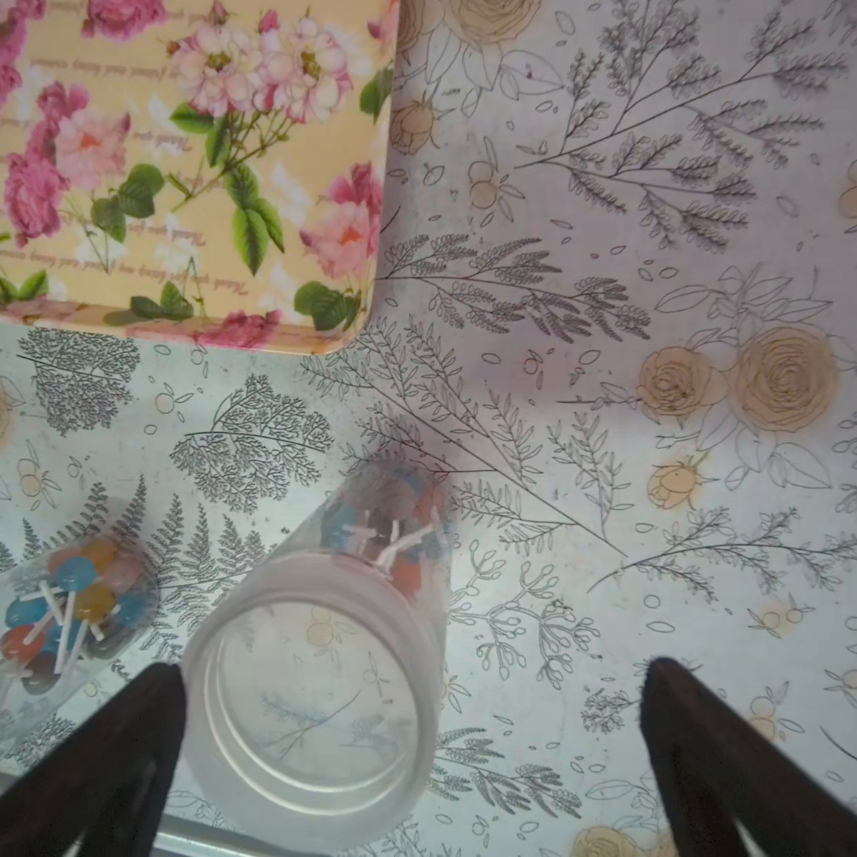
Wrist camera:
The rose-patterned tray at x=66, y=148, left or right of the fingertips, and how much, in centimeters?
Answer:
Left: 15 cm
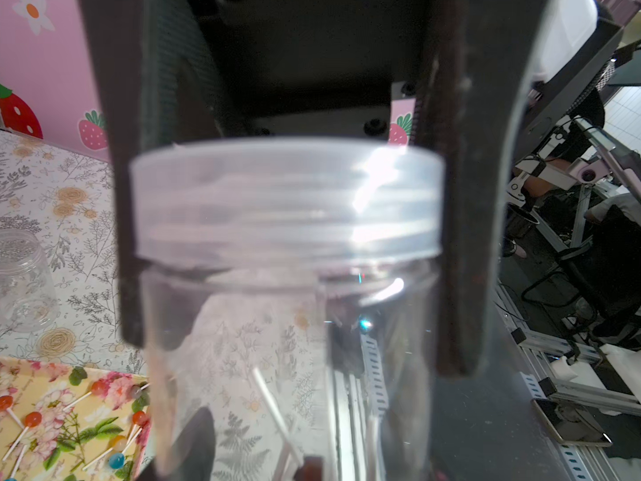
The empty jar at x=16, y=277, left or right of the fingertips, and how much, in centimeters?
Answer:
Left: 32 cm
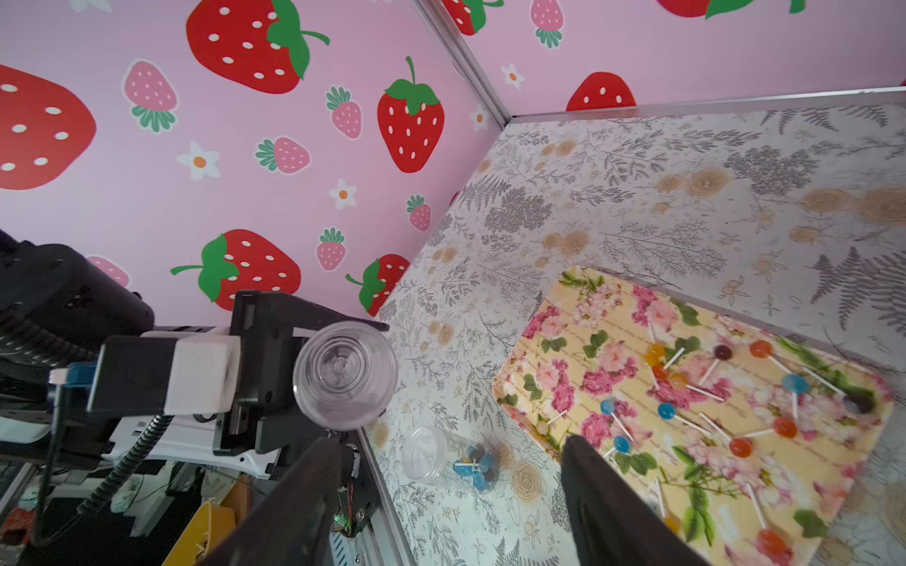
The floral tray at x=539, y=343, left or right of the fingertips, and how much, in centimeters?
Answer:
Right: 13 cm
